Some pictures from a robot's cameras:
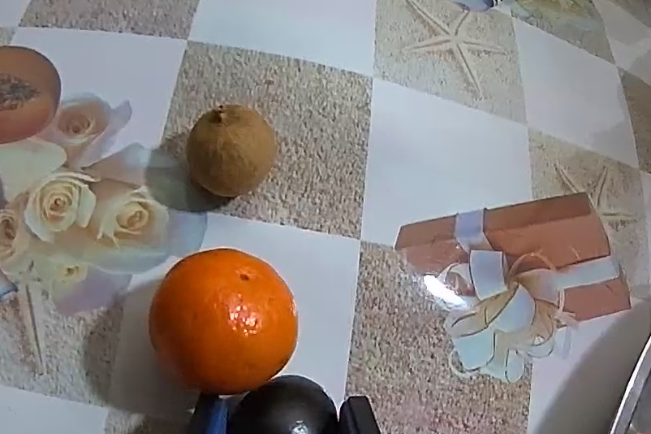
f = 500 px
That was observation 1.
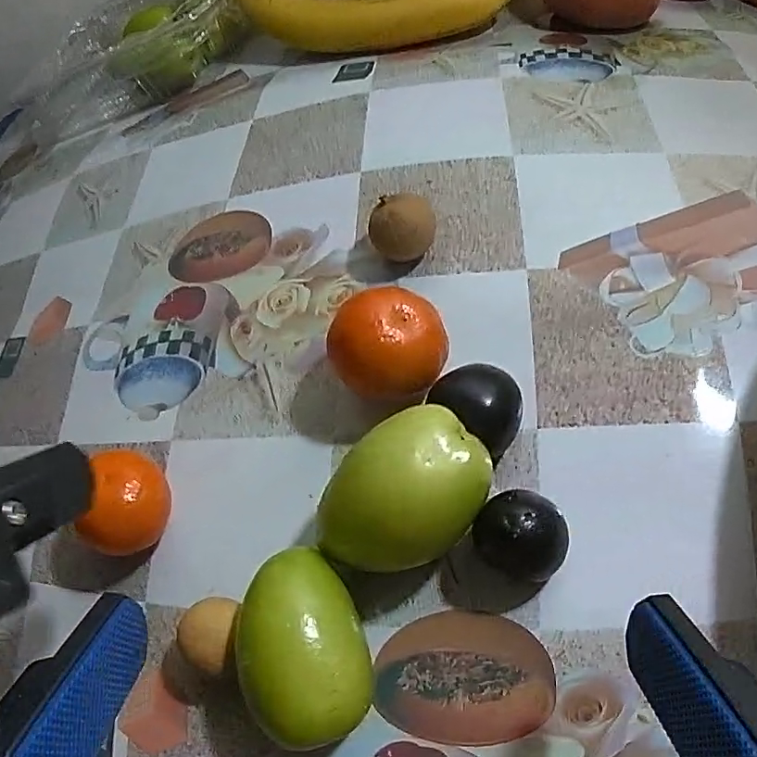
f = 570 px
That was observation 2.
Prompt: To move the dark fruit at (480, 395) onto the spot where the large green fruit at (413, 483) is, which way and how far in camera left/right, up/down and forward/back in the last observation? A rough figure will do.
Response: left by 20 millimeters, then down by 23 millimeters, then back by 21 millimeters

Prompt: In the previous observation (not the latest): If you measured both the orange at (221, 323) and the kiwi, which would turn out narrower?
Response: the kiwi

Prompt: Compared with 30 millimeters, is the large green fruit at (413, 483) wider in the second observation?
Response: yep

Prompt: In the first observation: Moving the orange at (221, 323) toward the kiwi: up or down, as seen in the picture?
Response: up

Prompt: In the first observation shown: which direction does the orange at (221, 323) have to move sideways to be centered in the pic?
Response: right

